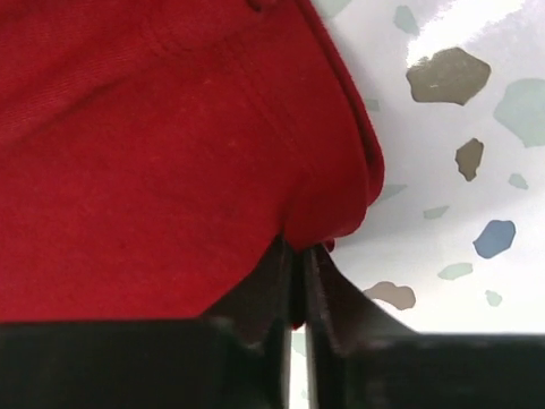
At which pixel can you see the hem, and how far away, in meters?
[357,163], 0.127 meters

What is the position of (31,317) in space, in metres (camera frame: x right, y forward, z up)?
(-0.099, 0.190, -0.047)

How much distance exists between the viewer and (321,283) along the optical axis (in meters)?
0.099

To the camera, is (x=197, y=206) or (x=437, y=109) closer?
(x=437, y=109)

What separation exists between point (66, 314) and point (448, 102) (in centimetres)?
16.4

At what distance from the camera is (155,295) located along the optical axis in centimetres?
17.2

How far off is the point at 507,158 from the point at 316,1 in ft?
0.229

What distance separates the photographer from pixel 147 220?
152 mm

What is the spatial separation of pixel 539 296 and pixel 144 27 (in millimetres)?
152

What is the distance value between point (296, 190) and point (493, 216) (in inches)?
2.46

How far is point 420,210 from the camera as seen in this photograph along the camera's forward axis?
138 mm

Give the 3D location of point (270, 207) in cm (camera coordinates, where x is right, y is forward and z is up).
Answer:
(-0.1, 14.2, -0.1)

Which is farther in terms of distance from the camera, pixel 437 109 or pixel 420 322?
pixel 420 322

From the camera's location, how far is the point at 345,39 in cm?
11.4

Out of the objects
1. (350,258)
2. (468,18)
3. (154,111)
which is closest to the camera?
(468,18)

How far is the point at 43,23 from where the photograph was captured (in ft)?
0.385

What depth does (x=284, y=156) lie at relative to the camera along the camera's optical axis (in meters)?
0.132

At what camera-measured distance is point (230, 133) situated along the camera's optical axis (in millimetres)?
131
